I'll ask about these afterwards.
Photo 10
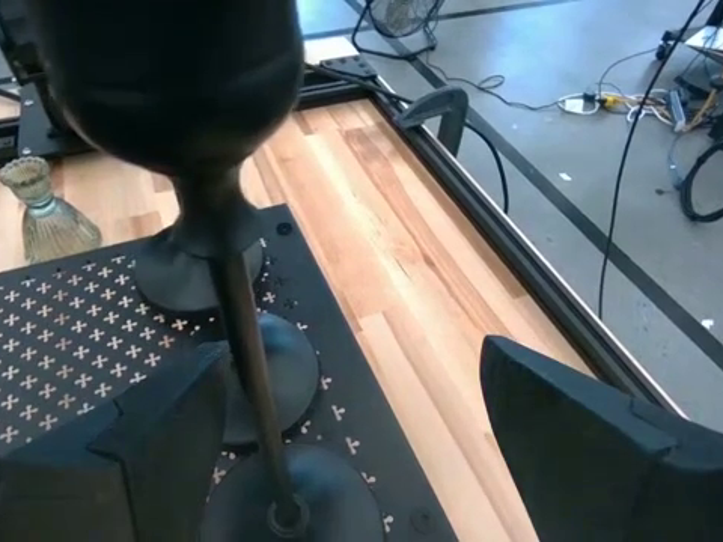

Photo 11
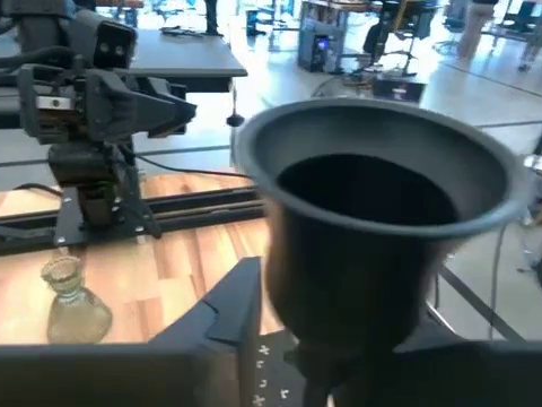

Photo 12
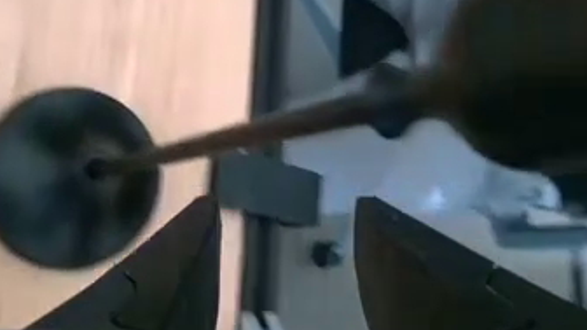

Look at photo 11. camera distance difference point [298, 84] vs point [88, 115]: 415 cm
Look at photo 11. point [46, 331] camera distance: 40 cm
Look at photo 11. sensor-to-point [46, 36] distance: 35 cm
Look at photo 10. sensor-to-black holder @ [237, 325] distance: 8 cm
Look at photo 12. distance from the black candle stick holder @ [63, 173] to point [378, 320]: 15 cm
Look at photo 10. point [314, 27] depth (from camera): 279 cm
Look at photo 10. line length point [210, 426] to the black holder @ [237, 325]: 2 cm
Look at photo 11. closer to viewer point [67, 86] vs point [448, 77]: point [67, 86]
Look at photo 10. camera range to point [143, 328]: 24 cm
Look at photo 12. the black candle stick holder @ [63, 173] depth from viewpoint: 21 cm
